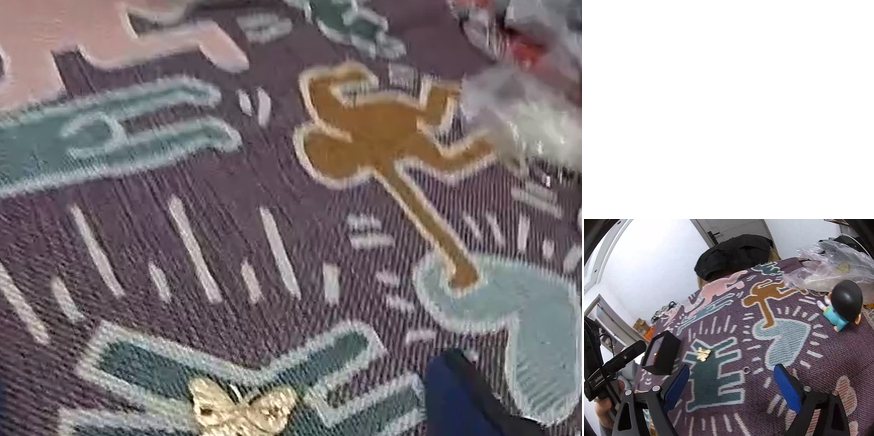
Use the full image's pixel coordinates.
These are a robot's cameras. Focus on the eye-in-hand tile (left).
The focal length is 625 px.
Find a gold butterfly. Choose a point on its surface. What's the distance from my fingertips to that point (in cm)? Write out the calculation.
Where the fingertips would meet: pixel (205, 347), depth ≈ 13.1 cm
Gold butterfly: pixel (245, 418), depth ≈ 22.9 cm
Ahead = object depth - fingertip depth = 22.9 - 13.1 = 9.8 cm
Right of the fingertips ≈ 1.5 cm
Down from the fingertips ≈ 5.5 cm
Total distance = √(ahead² + right² + down²) = √(9.8² + 1.5² + 5.5²) = 11.3 cm
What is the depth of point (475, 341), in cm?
28.0
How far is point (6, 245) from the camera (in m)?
0.27
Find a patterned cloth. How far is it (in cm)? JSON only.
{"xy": [161, 190], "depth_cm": 31.4}
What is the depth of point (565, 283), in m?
0.32
